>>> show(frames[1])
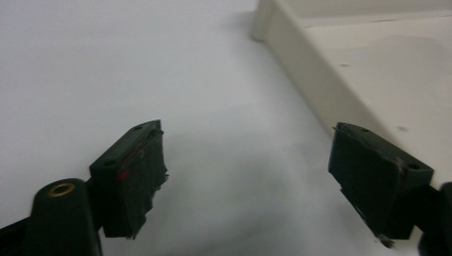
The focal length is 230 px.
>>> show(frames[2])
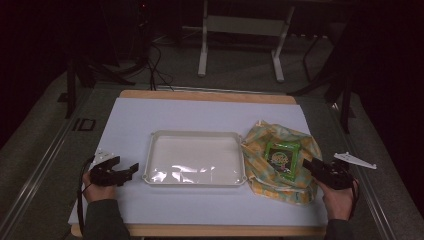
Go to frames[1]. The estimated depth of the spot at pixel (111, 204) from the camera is 64 mm.
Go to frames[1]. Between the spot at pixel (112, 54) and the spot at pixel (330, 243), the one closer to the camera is the spot at pixel (330, 243).
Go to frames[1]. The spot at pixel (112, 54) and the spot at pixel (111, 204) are 153 mm apart.
